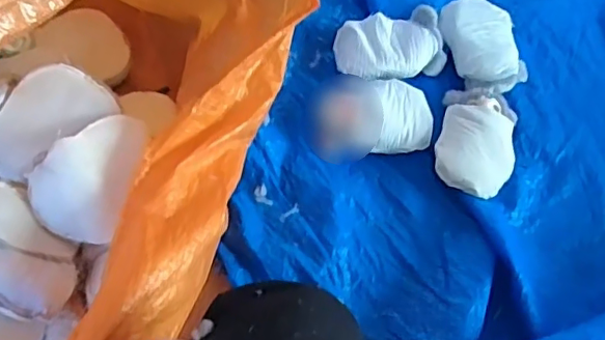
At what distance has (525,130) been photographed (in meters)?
0.956

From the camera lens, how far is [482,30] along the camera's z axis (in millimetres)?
981

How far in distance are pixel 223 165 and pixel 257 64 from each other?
0.510 ft

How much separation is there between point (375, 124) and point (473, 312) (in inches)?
12.14

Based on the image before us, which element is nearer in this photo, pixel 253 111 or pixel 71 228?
pixel 71 228

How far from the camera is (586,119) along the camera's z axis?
979mm

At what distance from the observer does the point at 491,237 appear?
2.756ft

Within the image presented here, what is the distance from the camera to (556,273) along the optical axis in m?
0.847

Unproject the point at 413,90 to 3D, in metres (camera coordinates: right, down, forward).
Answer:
(0.176, -0.126, 0.925)

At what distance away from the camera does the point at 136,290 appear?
60.4 centimetres

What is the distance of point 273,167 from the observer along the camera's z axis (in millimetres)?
895

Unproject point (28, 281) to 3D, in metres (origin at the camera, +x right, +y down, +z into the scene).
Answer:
(-0.321, 0.131, 0.680)

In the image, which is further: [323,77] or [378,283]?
[323,77]

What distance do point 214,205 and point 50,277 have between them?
8.46 inches

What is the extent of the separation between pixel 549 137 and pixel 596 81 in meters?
0.161

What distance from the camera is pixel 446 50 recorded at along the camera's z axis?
986 millimetres

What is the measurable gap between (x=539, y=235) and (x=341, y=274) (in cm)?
30.4

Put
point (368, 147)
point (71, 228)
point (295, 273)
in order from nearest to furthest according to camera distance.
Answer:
point (71, 228) < point (295, 273) < point (368, 147)

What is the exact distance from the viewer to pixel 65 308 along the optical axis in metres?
0.737

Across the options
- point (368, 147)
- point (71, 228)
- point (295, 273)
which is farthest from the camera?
point (368, 147)

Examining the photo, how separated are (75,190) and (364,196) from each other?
0.415 m

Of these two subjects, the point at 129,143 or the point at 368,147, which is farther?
the point at 368,147

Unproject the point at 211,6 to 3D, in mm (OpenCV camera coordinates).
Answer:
(-137, -245, 874)
